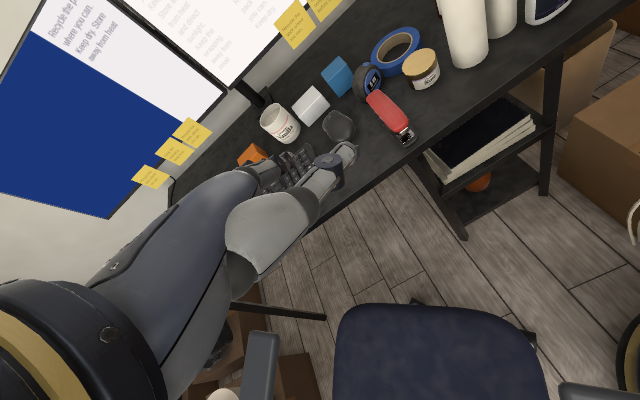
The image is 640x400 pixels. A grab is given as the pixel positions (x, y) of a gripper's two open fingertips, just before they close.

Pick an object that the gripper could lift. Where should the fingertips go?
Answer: [[399, 80], [436, 84]]

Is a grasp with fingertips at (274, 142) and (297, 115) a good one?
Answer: No

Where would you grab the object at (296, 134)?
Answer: [[270, 137], [291, 111]]

